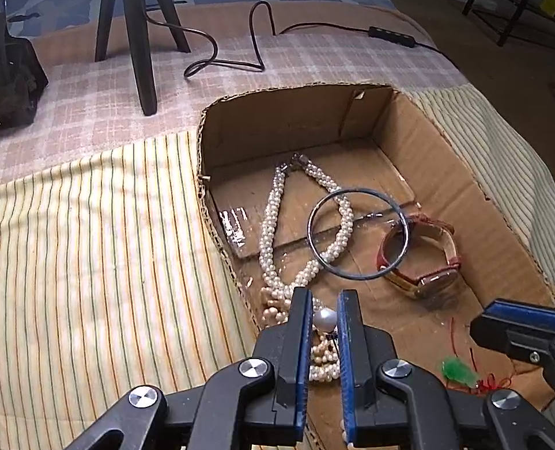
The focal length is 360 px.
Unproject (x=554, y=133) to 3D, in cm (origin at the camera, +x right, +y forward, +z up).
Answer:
(105.0, 102.2, 34.4)

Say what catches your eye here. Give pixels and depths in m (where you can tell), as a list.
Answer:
- white pearl necklace (272, 220)
- shallow cardboard box (437, 142): 0.247 m
- pearl earring (324, 319): 0.209 m
- dark metal bangle (358, 237)
- red-strapped watch (427, 263)

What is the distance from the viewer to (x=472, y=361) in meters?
0.209

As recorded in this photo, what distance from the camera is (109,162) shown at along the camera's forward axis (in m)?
0.260

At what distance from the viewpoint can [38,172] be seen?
24.7 cm

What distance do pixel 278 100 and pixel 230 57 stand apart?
6.57 inches

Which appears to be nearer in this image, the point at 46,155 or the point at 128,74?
the point at 46,155

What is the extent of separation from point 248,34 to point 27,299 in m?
0.376

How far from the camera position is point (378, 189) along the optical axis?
0.912 feet

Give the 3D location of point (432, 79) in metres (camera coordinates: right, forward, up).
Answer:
(0.198, 0.402, 0.190)

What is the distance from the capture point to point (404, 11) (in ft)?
4.447

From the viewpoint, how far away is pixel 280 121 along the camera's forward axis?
0.260 m

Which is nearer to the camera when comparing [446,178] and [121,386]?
[121,386]

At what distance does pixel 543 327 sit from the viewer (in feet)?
0.398

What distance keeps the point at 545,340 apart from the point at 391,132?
21.7 cm

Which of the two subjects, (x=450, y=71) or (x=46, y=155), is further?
(x=450, y=71)

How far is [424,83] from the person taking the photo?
0.393 meters

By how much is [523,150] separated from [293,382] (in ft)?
1.347
